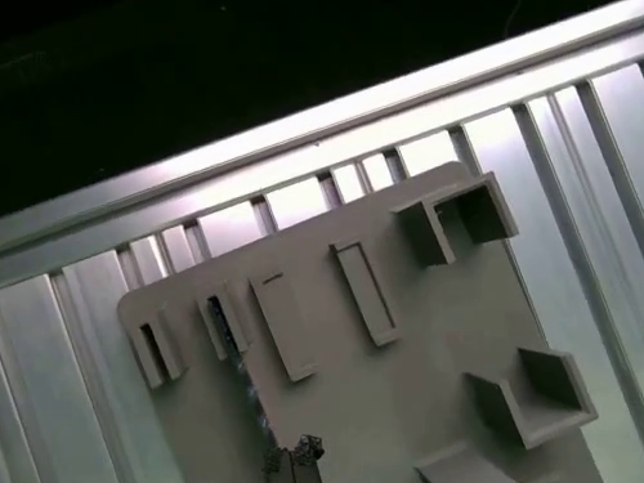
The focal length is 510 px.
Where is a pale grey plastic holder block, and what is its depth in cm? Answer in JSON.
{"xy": [356, 341], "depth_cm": 27.5}
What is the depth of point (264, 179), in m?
0.286
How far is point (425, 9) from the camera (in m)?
1.049
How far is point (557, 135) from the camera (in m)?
0.290
